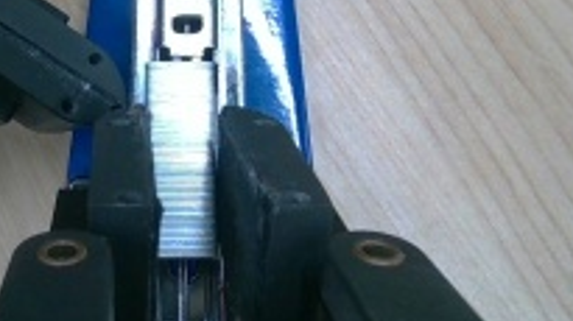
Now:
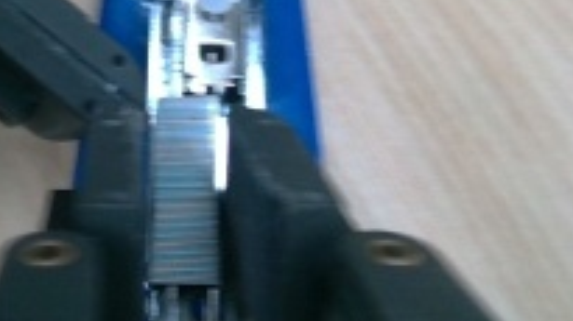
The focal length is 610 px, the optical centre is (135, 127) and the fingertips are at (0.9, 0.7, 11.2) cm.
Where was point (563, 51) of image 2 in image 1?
[564, 0]
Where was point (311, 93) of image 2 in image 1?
[297, 58]
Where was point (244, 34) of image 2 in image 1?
[217, 4]
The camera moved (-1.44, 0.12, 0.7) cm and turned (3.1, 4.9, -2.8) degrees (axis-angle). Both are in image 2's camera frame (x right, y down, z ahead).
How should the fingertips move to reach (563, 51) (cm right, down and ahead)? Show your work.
Same point in image 1: (564, 0)
Lens distortion: small
With the camera's turn undone = (564, 0) rotated by (-3.1, -4.9, 2.8) degrees = (492, 58)
Parallax in x = 492 - 563 = -71 px
Pixels from centre = 492 - 135 = 357 px
Depth = (focal length * move right - pixels from centre * move ahead) / parallax = (610 * (-1.44) - 357 * 0.7) / (-71) = (-878.4 - 249.9) / (-71) = -1128.3 / (-71) = 15.9 cm
Right of the camera = (x - centre x) * depth / focal length = (563 - 135) * 15.9 / 610 = 11.2 cm
Down from the camera = (y - centre y) * depth / focal length = (51 - 127) * 15.9 / 610 = -2.0 cm
From the fingertips = (right, down, depth) - fingertips = (11.2, -2.0, 15.9) - (0.9, 0.7, 11.2) = (10.3, -2.7, 4.7) cm
Between the fingers? no
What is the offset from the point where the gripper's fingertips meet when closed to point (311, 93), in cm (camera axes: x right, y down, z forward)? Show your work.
Same point in image 1: (297, 58)
Lens distortion: small
With the camera's turn undone = (297, 58) rotated by (-3.1, -4.9, 2.8) degrees = (244, 99)
Parallax in x = 244 - 311 = -67 px
Pixels from centre = 244 - 135 = 109 px
Depth = (focal length * move right - pixels from centre * move ahead) / parallax = (610 * (-1.44) - 109 * 0.7) / (-67) = (-878.4 - 76.3) / (-67) = -954.7 / (-67) = 14.2 cm
Right of the camera = (x - centre x) * depth / focal length = (311 - 135) * 14.2 / 610 = 4.1 cm
Down from the camera = (y - centre y) * depth / focal length = (93 - 127) * 14.2 / 610 = -0.8 cm
From the fingertips = (right, down, depth) - fingertips = (4.1, -0.8, 14.2) - (0.9, 0.7, 11.2) = (3.2, -1.5, 3.0) cm
Between the fingers? no
